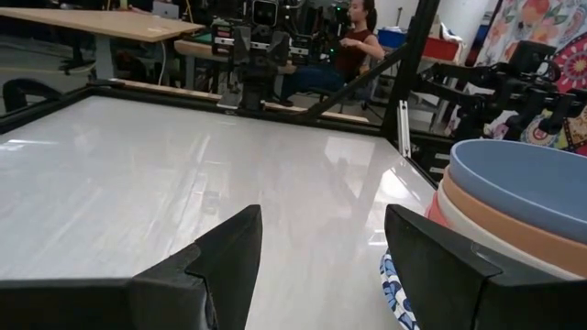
Camera distance of point (437,58)?
315.5 cm.
between point (176,266) and point (245,58) which is further from camera
Point (245,58).
What distance is point (270,50) from the camera at?
56.1 cm.
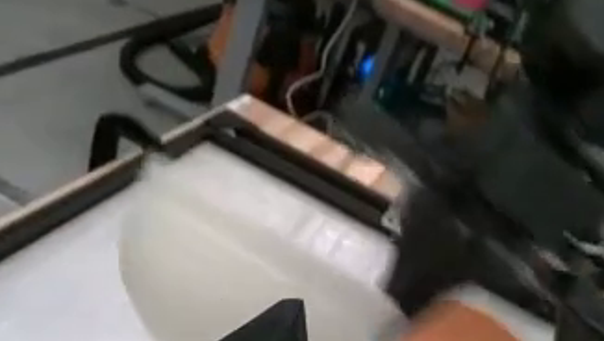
Camera distance of point (297,91)?
302.0 cm.
between point (325,147) and point (351,25) which is further from camera
Point (351,25).
What distance is point (378,280) from the camera at?
77.5 cm.
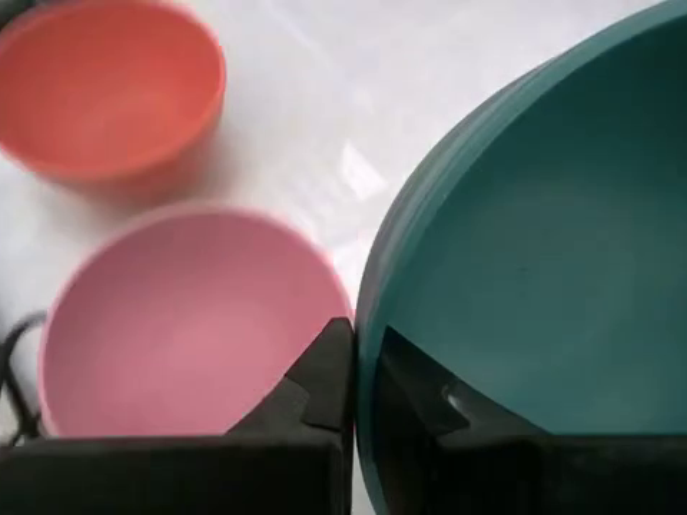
Camera distance of point (557,229)?
13.0 cm.
between point (307,288) and point (324,492) which is further from camera
Point (307,288).
What distance is point (116,266) from the camera at?
25.5 cm.
